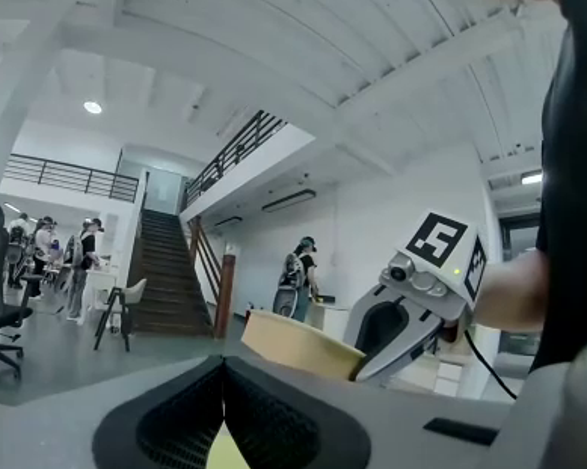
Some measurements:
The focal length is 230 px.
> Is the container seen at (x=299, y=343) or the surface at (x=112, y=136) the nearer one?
container seen at (x=299, y=343)
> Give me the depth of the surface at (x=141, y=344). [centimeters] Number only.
202.4
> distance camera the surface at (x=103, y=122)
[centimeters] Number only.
475.5
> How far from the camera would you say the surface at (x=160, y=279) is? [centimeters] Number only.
341.2
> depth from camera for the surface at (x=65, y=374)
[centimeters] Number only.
93.2
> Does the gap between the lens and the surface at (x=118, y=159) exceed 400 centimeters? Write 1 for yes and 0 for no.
1
